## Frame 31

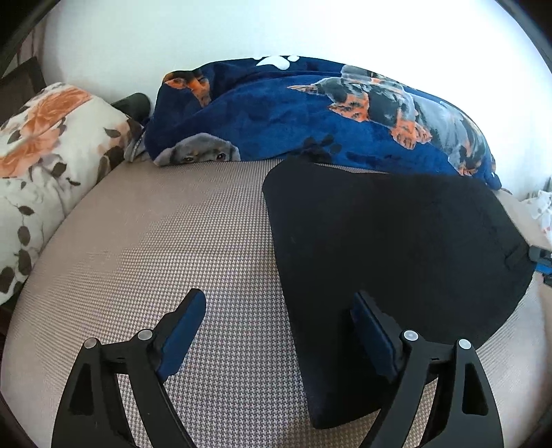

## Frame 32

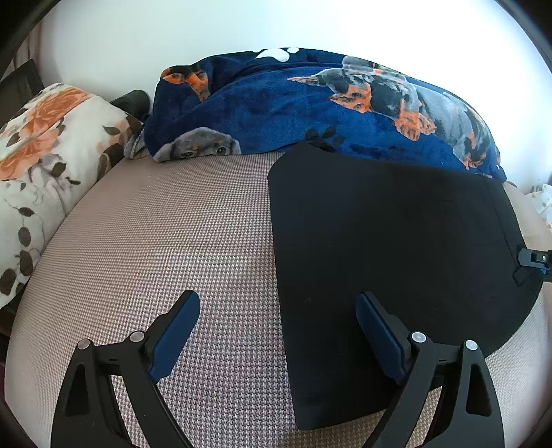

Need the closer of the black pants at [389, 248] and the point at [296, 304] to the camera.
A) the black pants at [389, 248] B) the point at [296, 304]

B

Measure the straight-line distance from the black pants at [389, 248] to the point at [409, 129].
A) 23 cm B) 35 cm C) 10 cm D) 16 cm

A

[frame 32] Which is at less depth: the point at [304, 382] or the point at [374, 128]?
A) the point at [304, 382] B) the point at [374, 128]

A

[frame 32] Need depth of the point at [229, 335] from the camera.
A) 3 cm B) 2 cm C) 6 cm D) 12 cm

D

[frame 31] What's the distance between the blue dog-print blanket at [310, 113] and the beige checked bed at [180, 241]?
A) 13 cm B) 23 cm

B

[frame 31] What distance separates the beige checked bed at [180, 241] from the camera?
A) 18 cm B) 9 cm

A

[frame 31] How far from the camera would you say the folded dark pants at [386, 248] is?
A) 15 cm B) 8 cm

A

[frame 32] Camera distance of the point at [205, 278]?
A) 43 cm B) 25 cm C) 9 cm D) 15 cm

D

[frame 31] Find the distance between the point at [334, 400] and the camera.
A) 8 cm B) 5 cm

A

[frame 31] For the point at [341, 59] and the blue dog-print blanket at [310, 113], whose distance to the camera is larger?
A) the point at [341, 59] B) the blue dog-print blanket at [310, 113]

A

